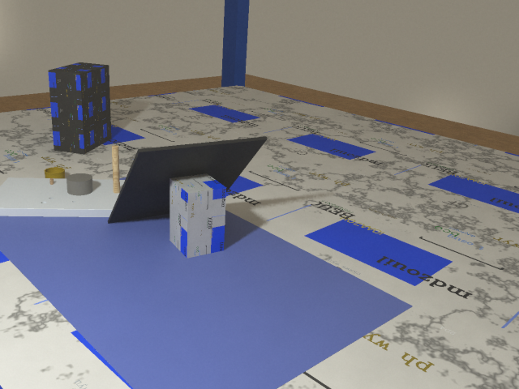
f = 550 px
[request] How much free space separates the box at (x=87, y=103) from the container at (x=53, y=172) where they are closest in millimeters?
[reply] Roughly 117 millimetres.
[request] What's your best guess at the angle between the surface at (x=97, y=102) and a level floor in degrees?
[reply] Roughly 90°.
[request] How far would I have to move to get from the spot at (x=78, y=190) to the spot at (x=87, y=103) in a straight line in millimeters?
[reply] Roughly 256 millimetres.
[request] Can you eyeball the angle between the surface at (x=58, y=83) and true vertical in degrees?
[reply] Roughly 0°.
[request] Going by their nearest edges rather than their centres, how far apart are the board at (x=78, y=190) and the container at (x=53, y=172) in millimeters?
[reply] Roughly 14 millimetres.
